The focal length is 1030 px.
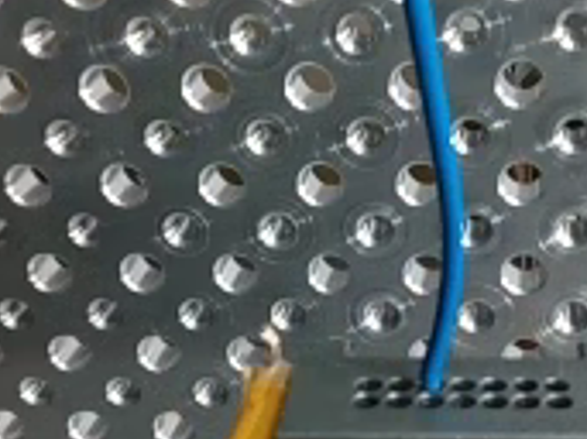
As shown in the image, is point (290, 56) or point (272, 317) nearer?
point (290, 56)

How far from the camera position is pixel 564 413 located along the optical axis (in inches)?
4.53

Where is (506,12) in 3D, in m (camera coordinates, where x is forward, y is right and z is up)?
(0.184, 0.038, 0.038)

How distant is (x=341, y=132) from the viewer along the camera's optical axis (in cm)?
20.1

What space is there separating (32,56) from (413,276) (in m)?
0.085

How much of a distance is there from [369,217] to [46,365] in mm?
84

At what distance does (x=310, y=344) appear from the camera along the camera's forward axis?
0.734 feet

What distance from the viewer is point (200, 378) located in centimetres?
23.4

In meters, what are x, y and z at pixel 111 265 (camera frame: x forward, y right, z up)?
(0.226, -0.038, -0.010)

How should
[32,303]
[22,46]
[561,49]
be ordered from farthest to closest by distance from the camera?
1. [32,303]
2. [22,46]
3. [561,49]

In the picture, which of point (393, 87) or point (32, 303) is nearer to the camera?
point (393, 87)

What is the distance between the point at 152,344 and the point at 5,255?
0.036 m

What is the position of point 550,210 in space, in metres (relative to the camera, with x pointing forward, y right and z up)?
(0.198, 0.050, 0.002)

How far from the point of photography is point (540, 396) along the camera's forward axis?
0.119m

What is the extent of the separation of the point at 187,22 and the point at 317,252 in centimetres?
5.2

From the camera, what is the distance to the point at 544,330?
21.0 cm

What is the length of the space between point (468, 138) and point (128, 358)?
0.092 m

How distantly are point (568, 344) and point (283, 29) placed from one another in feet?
0.283

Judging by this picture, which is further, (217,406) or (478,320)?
(217,406)

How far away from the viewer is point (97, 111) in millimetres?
211

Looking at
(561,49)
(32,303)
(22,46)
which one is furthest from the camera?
(32,303)

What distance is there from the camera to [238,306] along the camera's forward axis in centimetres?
22.3

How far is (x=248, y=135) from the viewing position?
20.6 cm
